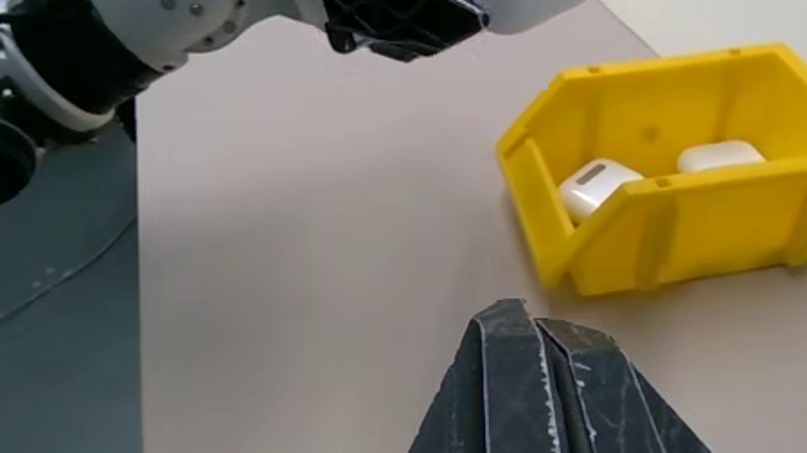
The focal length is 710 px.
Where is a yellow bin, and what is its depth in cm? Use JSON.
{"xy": [673, 227], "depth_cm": 35.1}
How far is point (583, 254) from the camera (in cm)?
35.6
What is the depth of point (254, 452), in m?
0.331
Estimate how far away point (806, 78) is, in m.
0.393
